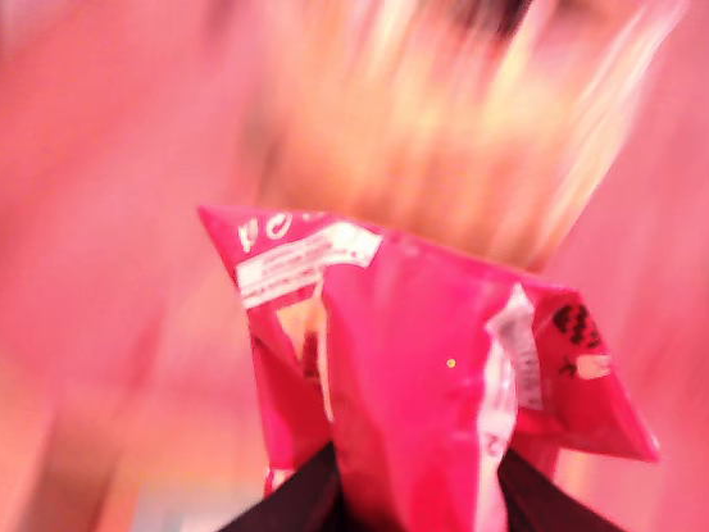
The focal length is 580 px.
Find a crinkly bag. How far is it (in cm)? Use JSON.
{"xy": [419, 355], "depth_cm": 9.6}
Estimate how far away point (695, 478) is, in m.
0.29
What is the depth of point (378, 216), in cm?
32.0
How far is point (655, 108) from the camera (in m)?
0.41
